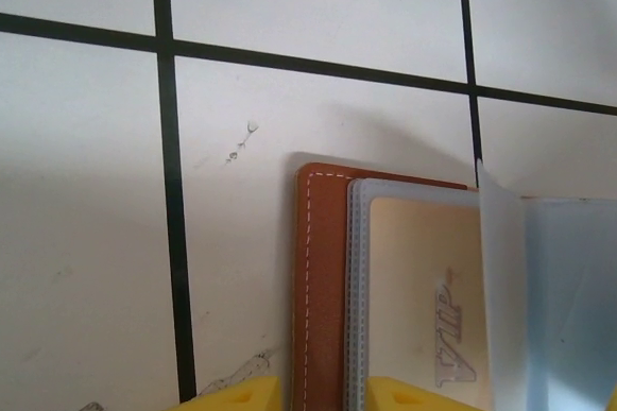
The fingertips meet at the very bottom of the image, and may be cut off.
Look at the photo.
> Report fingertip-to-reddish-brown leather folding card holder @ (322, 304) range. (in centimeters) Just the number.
2.2
